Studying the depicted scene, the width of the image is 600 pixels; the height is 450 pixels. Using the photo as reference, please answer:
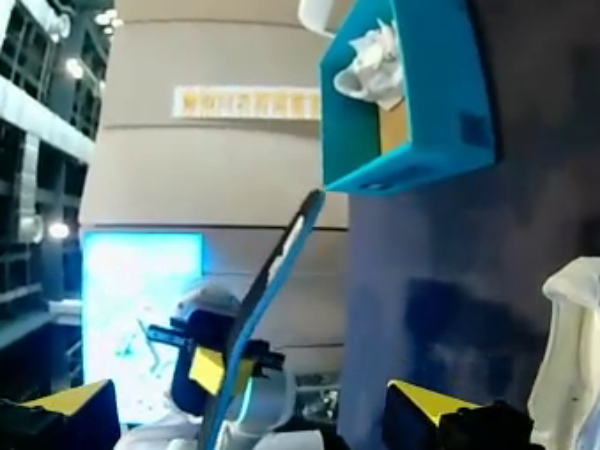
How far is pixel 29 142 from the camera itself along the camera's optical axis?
187.61 inches

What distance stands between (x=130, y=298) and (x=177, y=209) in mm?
547

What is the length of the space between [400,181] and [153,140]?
1861mm

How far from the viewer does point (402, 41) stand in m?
0.424

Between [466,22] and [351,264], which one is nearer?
[466,22]

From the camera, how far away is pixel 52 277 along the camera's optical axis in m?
5.480

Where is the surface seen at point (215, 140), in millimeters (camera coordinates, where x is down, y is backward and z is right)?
(-512, -2171, -502)

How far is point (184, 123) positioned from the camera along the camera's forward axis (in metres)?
2.159

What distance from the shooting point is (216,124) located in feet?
7.243

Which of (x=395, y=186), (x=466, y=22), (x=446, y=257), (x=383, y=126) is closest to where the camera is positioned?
(x=466, y=22)

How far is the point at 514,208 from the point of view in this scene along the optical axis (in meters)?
0.420

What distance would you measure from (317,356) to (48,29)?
248.32 inches

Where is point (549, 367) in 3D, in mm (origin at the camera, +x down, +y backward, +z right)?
(115, -251, 220)

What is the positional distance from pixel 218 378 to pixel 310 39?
254.3 centimetres

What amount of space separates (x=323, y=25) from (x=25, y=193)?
5.514m

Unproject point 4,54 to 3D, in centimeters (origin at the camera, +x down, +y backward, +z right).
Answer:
(-286.8, -405.7, -451.6)

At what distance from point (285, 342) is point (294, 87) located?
62.42 inches

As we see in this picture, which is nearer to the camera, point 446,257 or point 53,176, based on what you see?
point 446,257

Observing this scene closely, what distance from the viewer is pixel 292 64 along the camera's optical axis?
232.4cm

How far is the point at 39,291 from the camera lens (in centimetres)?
537.7

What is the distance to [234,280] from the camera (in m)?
1.956

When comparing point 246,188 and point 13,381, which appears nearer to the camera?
point 246,188

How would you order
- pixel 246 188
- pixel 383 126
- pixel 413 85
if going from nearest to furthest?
pixel 413 85, pixel 383 126, pixel 246 188
